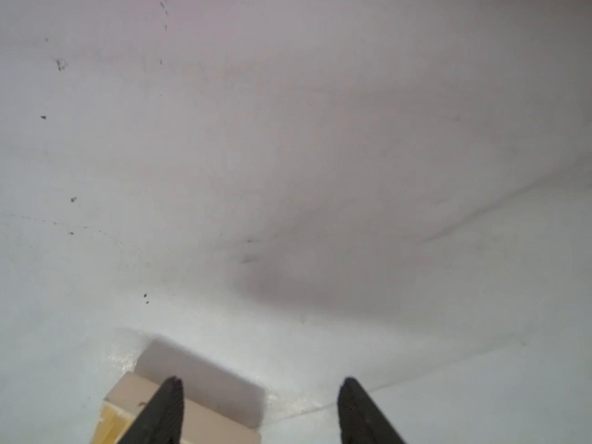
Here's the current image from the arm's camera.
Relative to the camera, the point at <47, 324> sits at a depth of 4.9 inches.
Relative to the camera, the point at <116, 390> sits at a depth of 4.5 inches.
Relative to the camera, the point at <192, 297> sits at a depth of 5.0 inches.
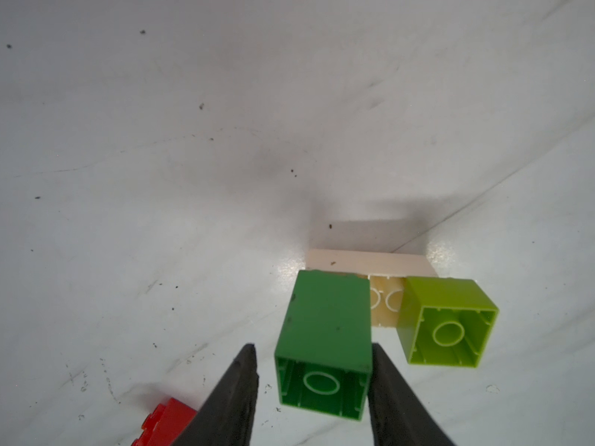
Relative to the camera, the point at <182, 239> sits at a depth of 5.7 inches.
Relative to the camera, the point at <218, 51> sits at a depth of 4.2 inches.
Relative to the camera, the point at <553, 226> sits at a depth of 4.8 inches.
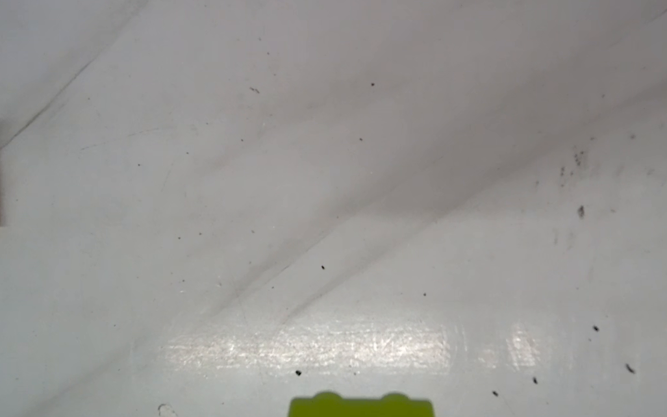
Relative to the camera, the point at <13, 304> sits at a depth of 8.3 inches.
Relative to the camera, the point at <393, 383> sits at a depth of 7.3 inches.
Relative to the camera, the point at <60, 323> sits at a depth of 8.2 inches.
